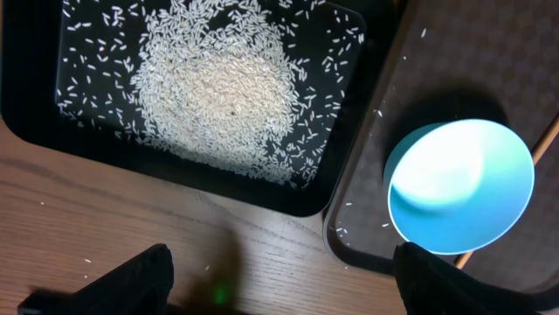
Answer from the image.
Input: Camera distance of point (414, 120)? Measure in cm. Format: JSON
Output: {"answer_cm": 26.2}
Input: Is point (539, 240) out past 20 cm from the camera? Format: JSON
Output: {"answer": true}
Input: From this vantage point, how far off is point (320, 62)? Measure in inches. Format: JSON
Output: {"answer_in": 9.7}
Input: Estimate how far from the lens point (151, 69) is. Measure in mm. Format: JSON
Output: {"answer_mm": 246}
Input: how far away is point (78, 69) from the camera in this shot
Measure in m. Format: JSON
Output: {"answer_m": 0.247}
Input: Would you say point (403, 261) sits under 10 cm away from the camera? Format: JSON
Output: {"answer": true}
